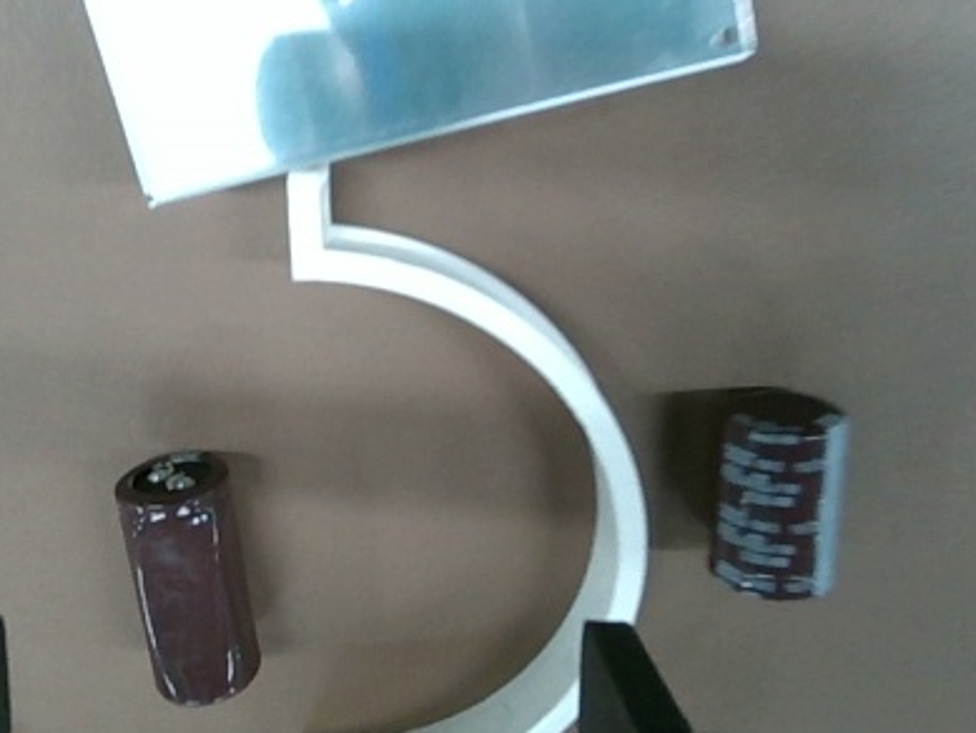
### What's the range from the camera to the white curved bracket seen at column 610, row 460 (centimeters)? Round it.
24 cm

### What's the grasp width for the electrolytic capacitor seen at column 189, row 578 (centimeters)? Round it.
3 cm

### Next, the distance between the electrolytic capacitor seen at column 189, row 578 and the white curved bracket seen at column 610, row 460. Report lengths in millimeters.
111 mm

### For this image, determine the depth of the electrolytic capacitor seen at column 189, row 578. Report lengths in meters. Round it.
0.25 m

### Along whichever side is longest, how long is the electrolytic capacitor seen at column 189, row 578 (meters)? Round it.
0.07 m

